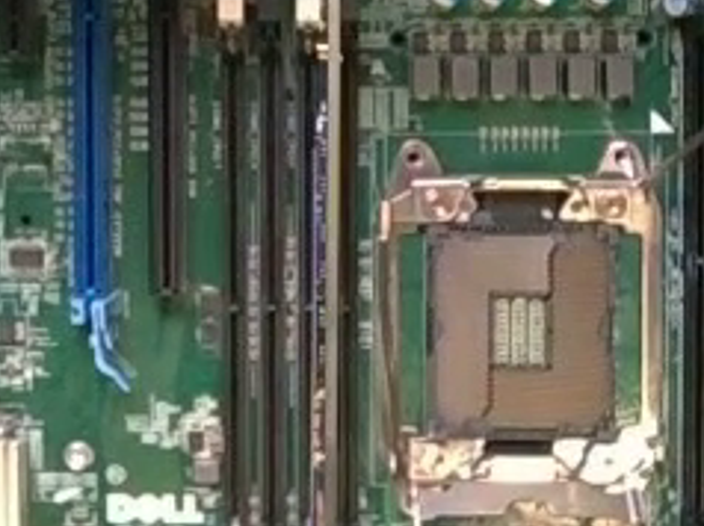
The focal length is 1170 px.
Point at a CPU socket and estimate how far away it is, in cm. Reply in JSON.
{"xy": [519, 329], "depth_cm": 31.7}
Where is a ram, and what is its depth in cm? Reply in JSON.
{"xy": [329, 255], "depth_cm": 31.8}
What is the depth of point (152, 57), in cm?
31.7
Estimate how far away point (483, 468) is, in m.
0.313
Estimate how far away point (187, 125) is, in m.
0.320
